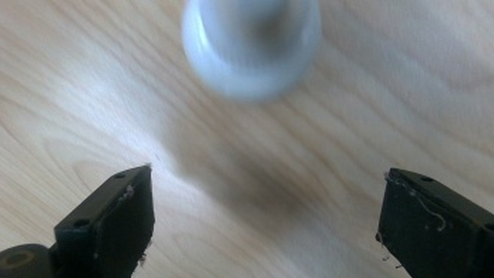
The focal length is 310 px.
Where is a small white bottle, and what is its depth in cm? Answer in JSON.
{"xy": [232, 62], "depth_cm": 11.3}
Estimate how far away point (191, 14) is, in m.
0.109
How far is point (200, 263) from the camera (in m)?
0.140
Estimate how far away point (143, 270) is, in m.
0.142
